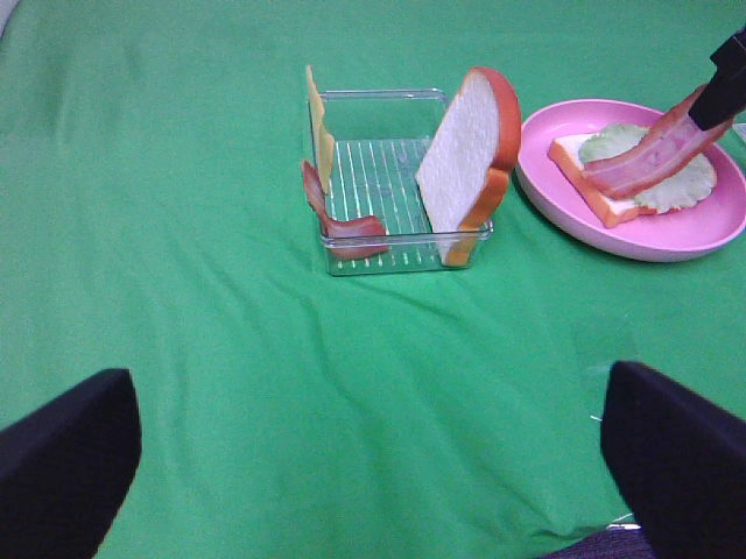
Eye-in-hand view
Prompt: If a wipe transition reveals the image starting from the right edge, is the gripper revealed after or before the bacon at pixel (x=674, y=140)?
Response: after

Prompt: If the slice at pixel (x=462, y=177) and the bacon at pixel (x=674, y=140) traded places, would the slice at pixel (x=462, y=177) end up to the right or left of the bacon at pixel (x=674, y=140)?
Response: right

